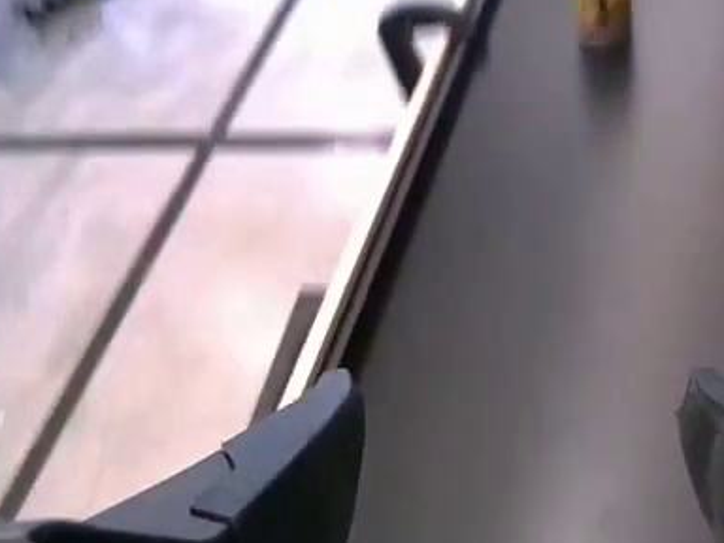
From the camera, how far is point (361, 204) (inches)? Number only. 69.8
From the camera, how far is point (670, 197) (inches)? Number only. 15.7
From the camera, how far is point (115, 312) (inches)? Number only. 76.7
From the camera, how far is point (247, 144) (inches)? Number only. 84.7
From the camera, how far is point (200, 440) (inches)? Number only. 61.0
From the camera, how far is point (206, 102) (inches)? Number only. 95.0
